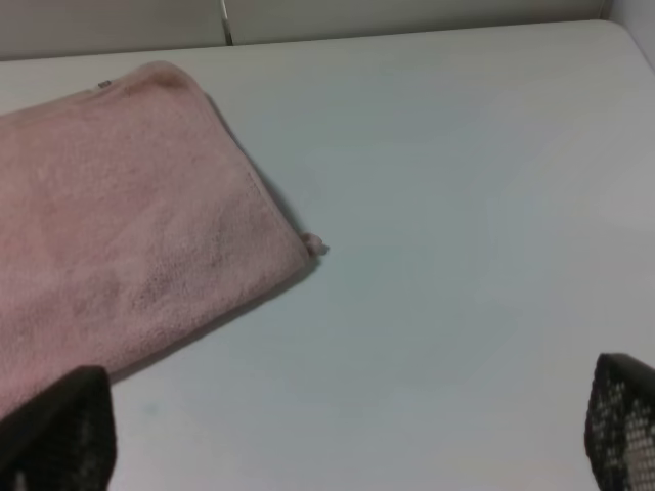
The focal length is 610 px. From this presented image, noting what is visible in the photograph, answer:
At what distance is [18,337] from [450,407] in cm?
28.3

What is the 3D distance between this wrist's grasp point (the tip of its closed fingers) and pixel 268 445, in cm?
27.9

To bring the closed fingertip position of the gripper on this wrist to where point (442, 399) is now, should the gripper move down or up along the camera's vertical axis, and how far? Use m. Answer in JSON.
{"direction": "down", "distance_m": 0.064}

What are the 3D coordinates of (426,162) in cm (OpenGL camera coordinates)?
(8.6, 7.5, -52.8)

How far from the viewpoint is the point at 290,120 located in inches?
22.56

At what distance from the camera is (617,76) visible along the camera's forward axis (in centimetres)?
58.6

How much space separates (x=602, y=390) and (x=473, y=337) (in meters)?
0.31

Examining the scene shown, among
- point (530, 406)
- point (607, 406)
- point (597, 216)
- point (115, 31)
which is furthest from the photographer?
point (115, 31)

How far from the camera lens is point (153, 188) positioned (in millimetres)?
479

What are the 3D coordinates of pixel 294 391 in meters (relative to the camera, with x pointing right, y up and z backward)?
(-0.021, -0.092, -0.402)

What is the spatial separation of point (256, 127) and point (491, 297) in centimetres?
26.7

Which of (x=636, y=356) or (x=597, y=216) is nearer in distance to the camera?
(x=636, y=356)

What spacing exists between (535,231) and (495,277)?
5.6 centimetres

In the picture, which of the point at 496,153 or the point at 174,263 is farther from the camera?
the point at 496,153

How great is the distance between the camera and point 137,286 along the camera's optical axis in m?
0.43

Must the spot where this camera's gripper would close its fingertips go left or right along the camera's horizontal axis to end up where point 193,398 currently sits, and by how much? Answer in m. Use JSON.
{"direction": "left", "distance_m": 0.090}

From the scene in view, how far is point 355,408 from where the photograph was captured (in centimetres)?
39.2

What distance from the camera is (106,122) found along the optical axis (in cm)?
52.3

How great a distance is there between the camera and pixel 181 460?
37.8 centimetres

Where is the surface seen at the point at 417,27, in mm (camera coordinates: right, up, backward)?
(95, 233, -649)

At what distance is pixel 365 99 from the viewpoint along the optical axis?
58.6 cm

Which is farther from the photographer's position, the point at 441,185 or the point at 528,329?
the point at 441,185

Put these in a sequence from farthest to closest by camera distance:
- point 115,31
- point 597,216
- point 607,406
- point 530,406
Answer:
point 115,31, point 597,216, point 530,406, point 607,406

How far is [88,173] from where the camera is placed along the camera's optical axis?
1.604 feet

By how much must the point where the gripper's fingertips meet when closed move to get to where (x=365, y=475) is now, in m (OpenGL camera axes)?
(0.019, -0.102, -0.246)

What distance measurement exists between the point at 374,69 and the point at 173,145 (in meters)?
0.23

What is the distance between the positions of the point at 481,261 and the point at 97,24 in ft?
1.44
